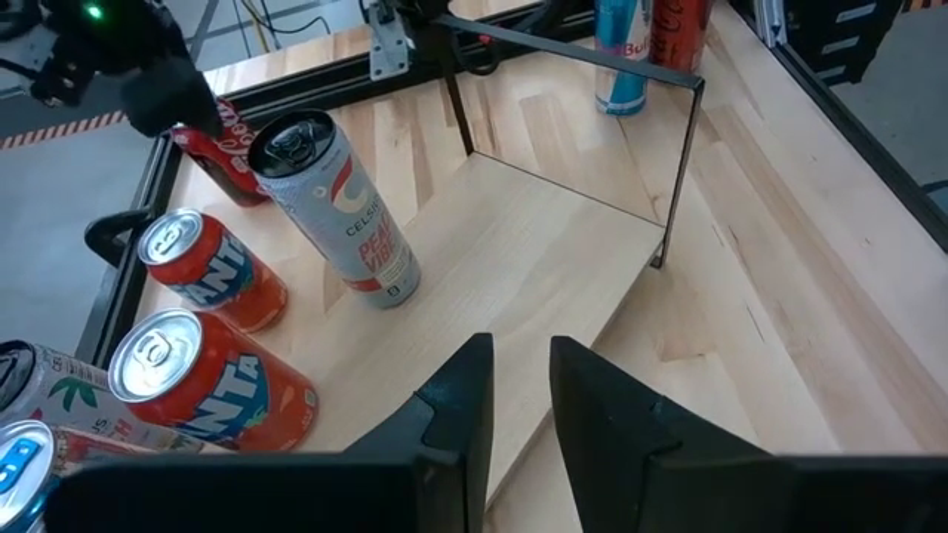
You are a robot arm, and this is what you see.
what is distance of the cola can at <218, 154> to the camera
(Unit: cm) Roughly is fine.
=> 47 centimeters
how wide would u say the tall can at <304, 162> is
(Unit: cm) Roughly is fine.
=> 5 centimeters
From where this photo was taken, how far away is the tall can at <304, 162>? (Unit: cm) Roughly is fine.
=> 27 centimeters
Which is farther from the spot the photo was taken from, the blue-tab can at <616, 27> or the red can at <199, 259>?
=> the blue-tab can
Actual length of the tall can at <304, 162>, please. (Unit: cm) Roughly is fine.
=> 16 centimeters
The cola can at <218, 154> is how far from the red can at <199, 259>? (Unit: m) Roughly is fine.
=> 0.16 meters
